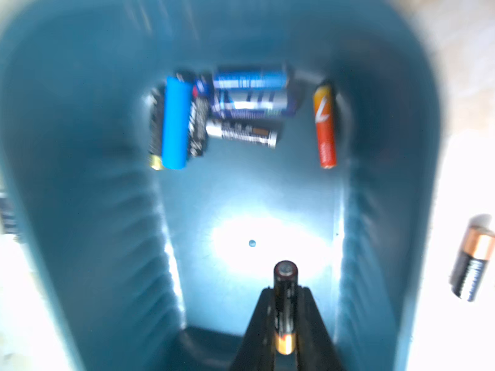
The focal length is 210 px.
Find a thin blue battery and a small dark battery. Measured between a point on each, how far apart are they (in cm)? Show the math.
Thin blue battery: at (178, 89), depth ≈ 11.8 cm
Small dark battery: at (479, 237), depth ≈ 13.3 cm
Gap across the image ≈ 20.2 cm
Depth gap = 13.3 - 11.8 = 1.5 cm
Distance = √(gap across the image² + depth gap²) = √(20.2² + 1.5²) = 20.3 cm
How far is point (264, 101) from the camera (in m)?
0.116
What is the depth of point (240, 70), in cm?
11.8
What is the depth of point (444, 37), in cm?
11.5
